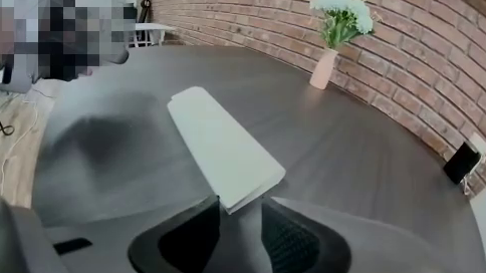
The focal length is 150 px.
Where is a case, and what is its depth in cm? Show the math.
Location: (218, 139)
Edges: (195, 159), (244, 128)
Size in pixels = √((244 − 195)² + (159 − 128)²) = 58 px
True size ≈ 5.8 cm
Depth = focal length × true size ÷ size in pixels = 150 × 5.8 ÷ 58 = 15.0 cm
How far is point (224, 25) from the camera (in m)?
0.925
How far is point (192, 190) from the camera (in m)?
0.125
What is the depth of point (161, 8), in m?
1.652
